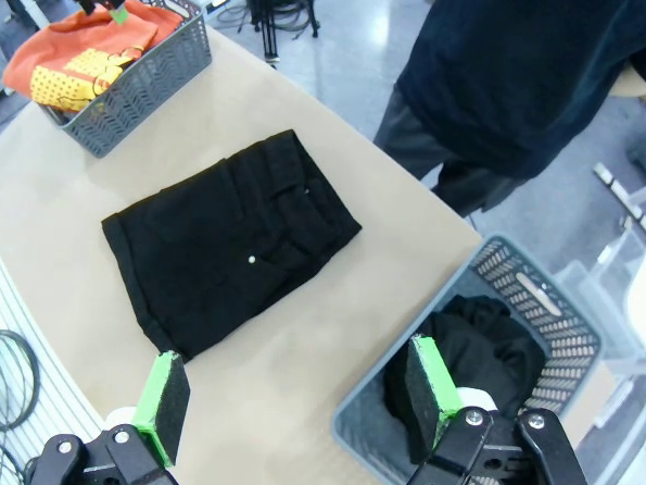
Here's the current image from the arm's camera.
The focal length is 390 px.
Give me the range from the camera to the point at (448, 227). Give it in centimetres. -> 57.1 centimeters from the camera.
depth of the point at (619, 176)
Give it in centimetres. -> 160.9 centimeters or so.
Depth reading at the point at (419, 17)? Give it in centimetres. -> Approximately 183.0 centimeters.
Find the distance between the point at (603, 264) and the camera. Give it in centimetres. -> Roughly 134.0 centimeters from the viewpoint.
